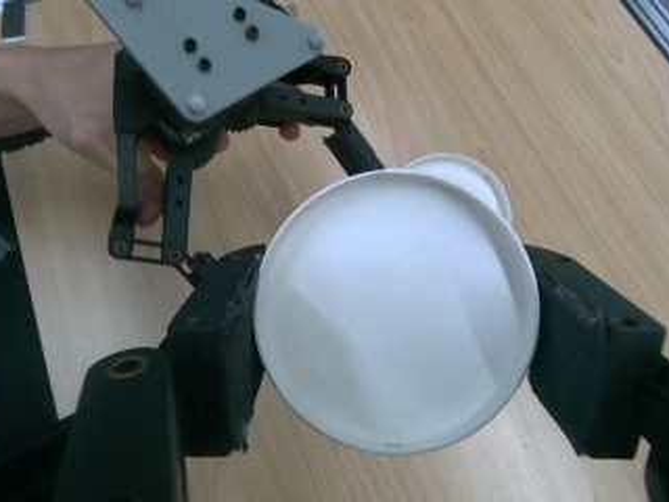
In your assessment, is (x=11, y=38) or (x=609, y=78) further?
(x=11, y=38)

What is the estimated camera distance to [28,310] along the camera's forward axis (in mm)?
409

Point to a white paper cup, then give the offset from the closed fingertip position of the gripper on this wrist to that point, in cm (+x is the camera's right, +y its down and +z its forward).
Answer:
(394,314), offset (-0.1, 0.6, -2.5)

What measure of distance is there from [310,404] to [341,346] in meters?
0.012

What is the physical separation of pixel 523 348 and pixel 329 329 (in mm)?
37

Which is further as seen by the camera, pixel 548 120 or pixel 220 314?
pixel 548 120

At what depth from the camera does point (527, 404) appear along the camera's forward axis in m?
0.326

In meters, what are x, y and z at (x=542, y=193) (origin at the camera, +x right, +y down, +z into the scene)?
(0.176, -0.049, 0.377)

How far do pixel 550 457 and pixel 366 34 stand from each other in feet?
1.287

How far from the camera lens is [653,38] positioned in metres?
0.423

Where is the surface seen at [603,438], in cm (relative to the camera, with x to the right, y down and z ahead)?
(4.4, 3.1, 7.3)

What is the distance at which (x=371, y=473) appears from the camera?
317 mm

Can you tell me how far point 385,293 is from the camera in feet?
0.286

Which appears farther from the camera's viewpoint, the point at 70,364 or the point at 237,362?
the point at 70,364

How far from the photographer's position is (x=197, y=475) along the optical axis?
1.052 ft

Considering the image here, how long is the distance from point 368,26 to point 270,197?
0.654ft

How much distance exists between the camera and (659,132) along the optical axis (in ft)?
1.279

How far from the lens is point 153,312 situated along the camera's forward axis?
1.175 feet
